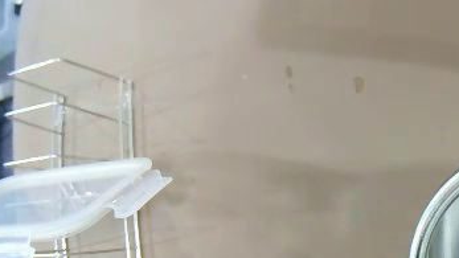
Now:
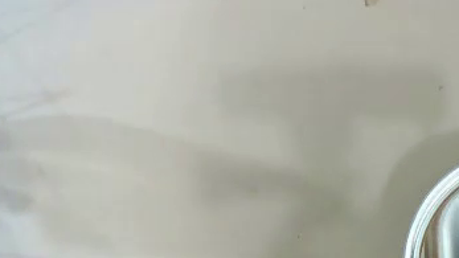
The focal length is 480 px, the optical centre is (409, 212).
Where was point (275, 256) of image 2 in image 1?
[324, 204]
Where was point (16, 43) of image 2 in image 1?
[170, 114]
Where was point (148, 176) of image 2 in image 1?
[259, 175]
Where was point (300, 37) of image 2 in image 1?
[327, 106]
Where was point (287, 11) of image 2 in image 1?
[320, 95]
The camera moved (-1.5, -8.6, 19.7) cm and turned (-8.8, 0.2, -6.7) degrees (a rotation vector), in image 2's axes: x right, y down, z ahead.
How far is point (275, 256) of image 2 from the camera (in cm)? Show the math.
Match in image 1: (324, 204)
Lens distortion: small
With the camera's turn undone = (324, 204) rotated by (8.8, -0.2, 6.7) degrees = (327, 119)
Parallax in y = 119 − 256 = -137 px
Pixels from centre = 119 − 212 = -93 px
Depth = (focal length × move down − pixels from centre × move ahead) ÷ parallax = (480 × (-8.6) − (-93) × 19.7) ÷ (-137) = (-4128 − (-1832.1)) ÷ (-137) = -2295.9 ÷ (-137) = 16.8 cm
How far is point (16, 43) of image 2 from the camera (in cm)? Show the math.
Match in image 1: (170, 114)
Lens distortion: too large to triangulate
Depth by eye ≈ 15.1 cm
